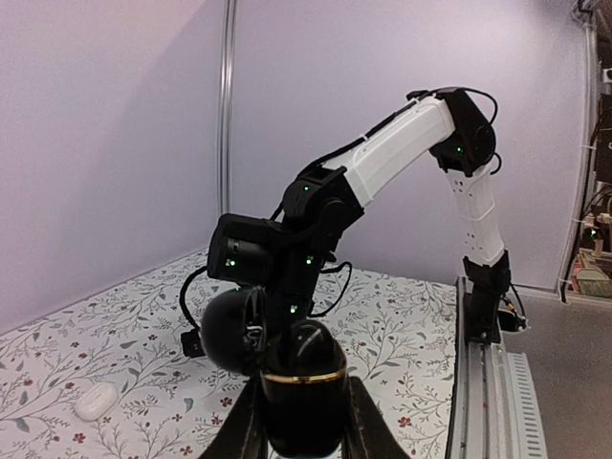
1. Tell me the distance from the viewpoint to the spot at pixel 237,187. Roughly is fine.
102 centimetres
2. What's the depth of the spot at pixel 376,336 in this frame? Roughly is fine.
54 centimetres
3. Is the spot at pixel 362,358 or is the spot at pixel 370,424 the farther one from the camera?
The spot at pixel 362,358
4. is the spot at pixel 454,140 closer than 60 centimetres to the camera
Yes
